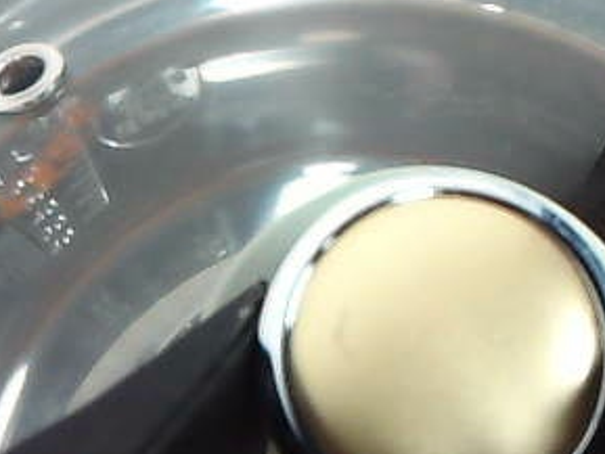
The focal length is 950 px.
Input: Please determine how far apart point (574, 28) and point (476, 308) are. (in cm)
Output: 10.5cm
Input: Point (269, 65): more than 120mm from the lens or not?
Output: yes
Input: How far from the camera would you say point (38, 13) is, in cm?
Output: 19.8cm
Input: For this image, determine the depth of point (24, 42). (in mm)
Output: 197mm
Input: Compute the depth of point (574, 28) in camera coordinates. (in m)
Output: 0.195m
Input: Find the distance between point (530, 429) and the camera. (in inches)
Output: 4.2in
